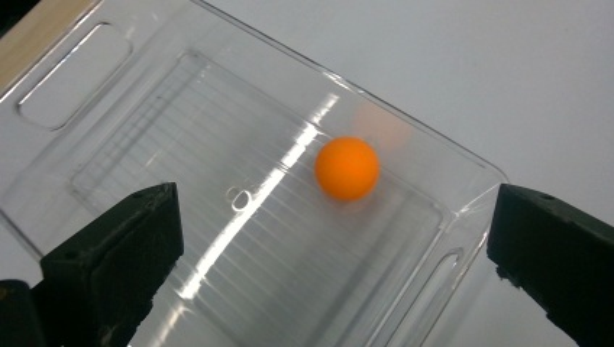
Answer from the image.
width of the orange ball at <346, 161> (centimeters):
4
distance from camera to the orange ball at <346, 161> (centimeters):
19
